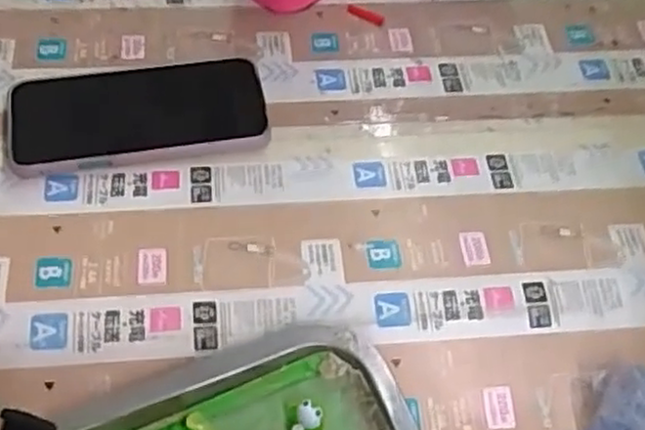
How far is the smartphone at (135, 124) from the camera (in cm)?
46.9
